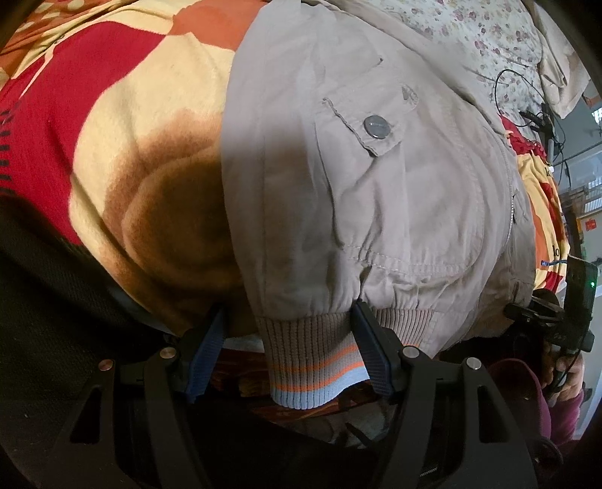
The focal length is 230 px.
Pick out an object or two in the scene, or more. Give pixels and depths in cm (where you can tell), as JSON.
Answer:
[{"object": "beige zip jacket", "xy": [376, 169], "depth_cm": 10.6}, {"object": "floral sheet", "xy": [470, 34]}]

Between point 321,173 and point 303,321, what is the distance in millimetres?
63

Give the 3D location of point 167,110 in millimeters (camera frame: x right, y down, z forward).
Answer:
(-60, -67, 88)

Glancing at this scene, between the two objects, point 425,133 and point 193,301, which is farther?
point 425,133

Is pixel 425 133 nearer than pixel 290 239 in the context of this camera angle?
No

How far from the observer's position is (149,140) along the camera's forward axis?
0.277ft

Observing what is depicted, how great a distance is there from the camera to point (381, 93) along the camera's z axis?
110 mm

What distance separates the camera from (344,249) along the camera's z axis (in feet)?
0.333

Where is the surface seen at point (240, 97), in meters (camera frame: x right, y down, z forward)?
(-0.023, -0.071, 0.092)

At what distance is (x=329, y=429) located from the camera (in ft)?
0.635

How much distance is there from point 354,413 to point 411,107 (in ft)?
1.041

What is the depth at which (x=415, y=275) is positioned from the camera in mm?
113

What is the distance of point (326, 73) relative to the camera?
101 mm

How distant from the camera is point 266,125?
0.293 ft

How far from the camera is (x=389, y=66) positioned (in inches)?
4.96

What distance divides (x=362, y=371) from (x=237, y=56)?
0.638 feet

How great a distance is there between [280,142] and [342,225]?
0.045 m
